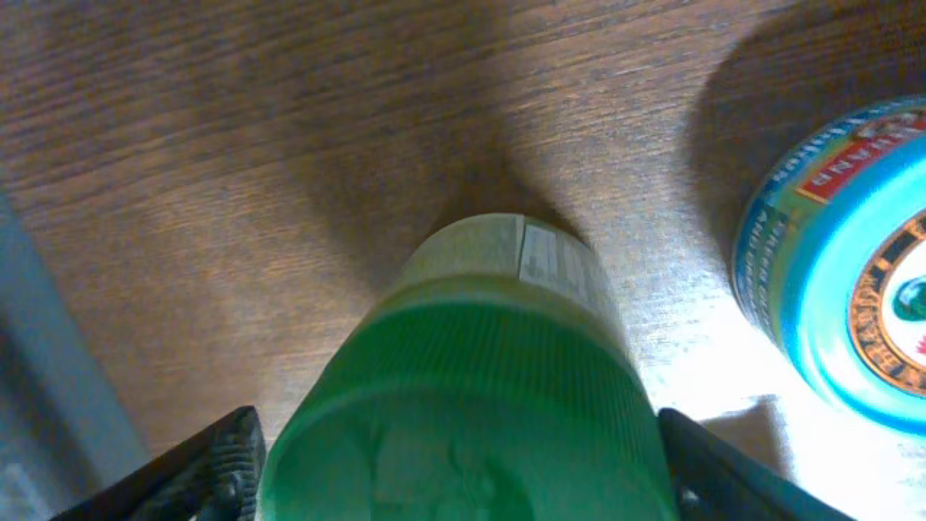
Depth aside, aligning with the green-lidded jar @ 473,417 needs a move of 2 millimeters to the right and 26 millimeters up.
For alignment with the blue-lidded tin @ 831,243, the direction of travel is right.
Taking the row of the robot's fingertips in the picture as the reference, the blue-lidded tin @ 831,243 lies above it.
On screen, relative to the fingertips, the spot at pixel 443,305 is higher.
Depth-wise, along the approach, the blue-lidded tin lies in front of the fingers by 15 millimeters.
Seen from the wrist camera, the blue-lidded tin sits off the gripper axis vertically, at 35 millimeters up.
